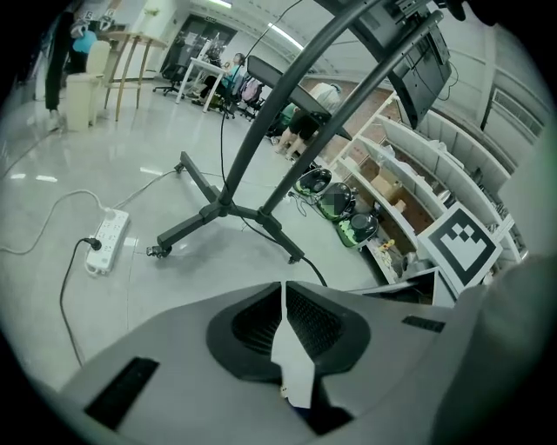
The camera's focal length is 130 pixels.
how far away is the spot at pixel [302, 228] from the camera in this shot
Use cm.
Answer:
Roughly 103.1 cm.
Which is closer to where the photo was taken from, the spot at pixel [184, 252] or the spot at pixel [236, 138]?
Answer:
I'd say the spot at pixel [184, 252].
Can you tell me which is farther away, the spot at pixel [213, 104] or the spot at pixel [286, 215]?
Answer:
That's the spot at pixel [213, 104].
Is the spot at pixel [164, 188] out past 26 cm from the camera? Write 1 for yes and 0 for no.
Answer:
1
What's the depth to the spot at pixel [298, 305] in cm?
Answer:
The spot at pixel [298, 305] sits about 9.3 cm away.
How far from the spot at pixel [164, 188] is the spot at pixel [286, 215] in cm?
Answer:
About 81.2 cm.
